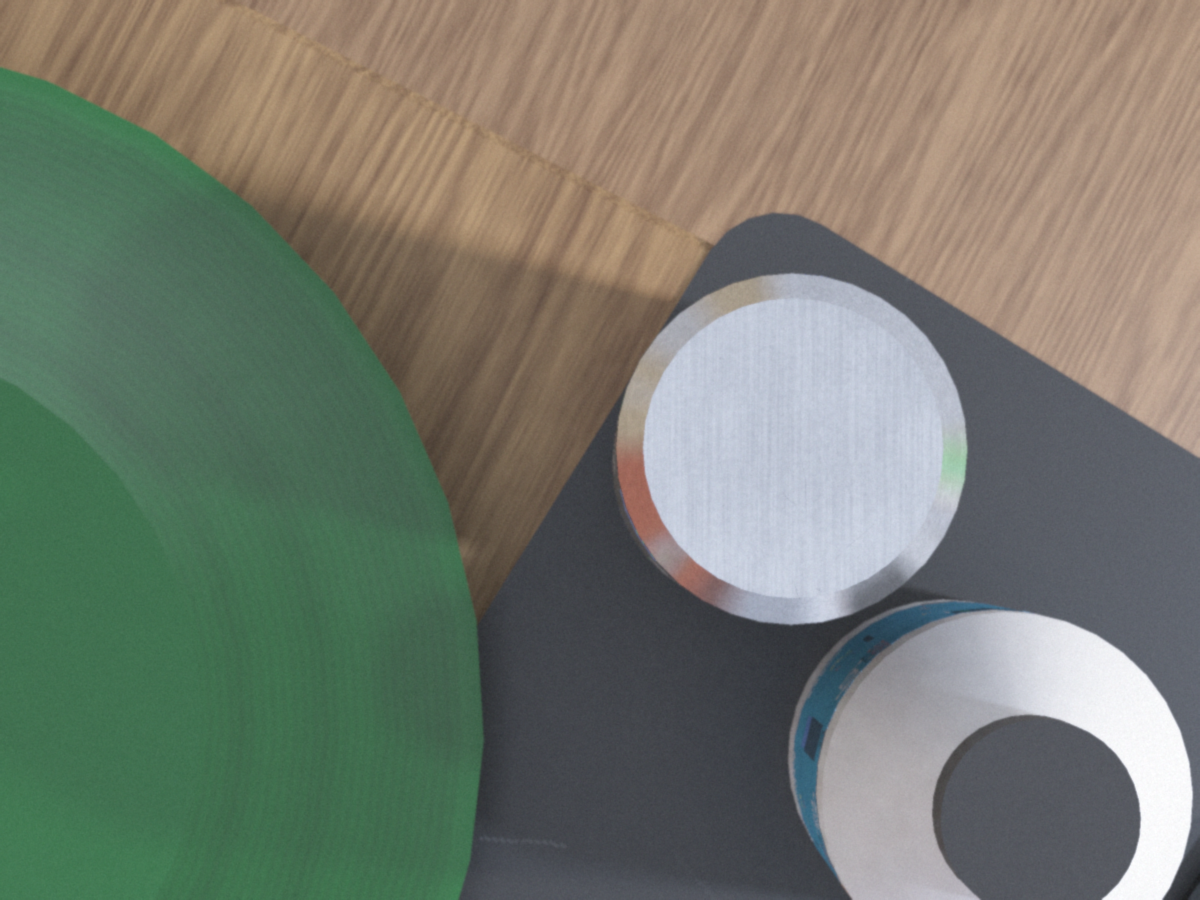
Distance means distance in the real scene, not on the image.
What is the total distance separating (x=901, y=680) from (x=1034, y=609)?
10.5 centimetres

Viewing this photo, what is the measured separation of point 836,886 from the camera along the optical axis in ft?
2.033

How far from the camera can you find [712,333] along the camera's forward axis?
0.488m

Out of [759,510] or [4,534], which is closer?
[759,510]

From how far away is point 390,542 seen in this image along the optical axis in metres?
0.605

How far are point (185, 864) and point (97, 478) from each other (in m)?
0.075

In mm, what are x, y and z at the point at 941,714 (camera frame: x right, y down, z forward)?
(54, 41, 510)

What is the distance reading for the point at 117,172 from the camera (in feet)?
1.986

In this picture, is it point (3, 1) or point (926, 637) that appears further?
point (3, 1)

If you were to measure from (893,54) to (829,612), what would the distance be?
2.524 feet

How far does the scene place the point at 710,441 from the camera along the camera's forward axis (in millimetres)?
488

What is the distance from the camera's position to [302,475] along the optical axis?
609 mm

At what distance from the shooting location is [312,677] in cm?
61.1

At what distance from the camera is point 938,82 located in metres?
1.235

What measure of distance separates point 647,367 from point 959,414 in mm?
48

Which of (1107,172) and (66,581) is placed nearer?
(66,581)

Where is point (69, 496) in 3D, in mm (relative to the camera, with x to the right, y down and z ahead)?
(-101, 9, 618)
